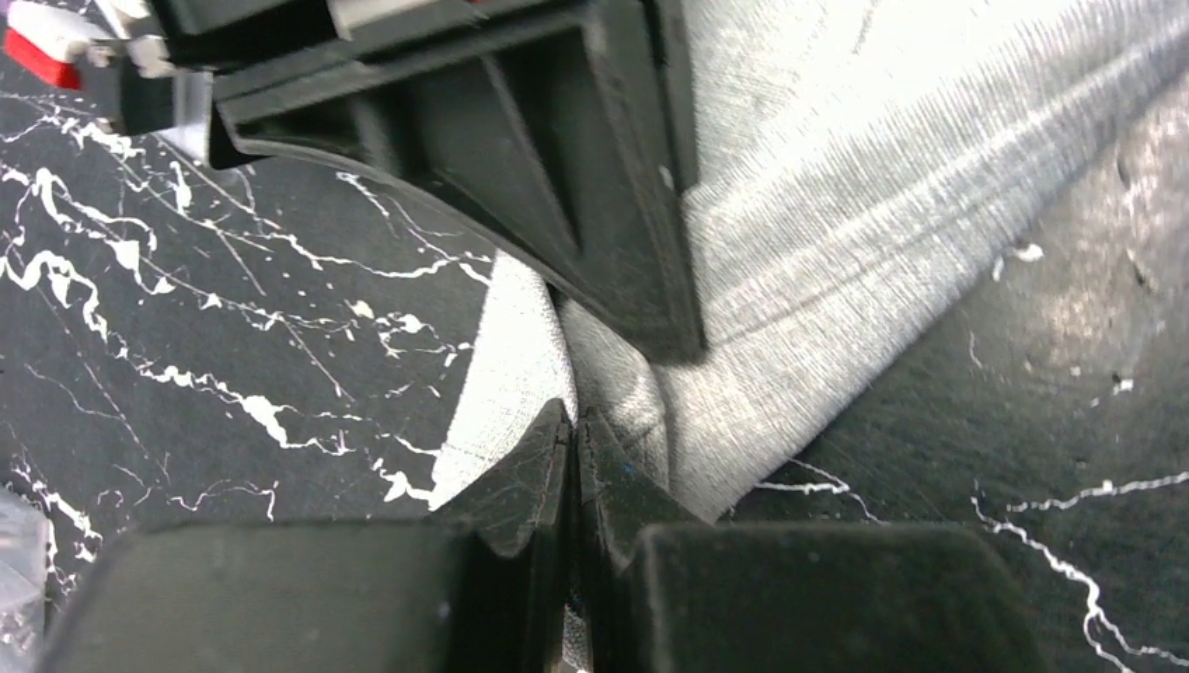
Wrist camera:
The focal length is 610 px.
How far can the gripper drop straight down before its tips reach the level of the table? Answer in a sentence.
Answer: The drop is 0.025 meters.
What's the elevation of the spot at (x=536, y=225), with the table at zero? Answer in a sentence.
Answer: It's 0.034 meters up.
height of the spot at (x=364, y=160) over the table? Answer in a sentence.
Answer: Its height is 0.052 meters.
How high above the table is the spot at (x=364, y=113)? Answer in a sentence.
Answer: Its height is 0.056 meters.
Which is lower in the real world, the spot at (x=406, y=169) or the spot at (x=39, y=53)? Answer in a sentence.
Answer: It's the spot at (x=406, y=169).
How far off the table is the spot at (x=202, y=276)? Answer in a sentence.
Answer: It's 0.000 meters up.
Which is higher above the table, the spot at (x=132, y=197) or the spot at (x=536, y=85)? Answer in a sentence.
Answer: The spot at (x=536, y=85) is higher.
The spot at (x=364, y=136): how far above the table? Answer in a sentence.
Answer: It's 0.054 meters up.
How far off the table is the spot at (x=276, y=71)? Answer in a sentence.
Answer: It's 0.066 meters up.
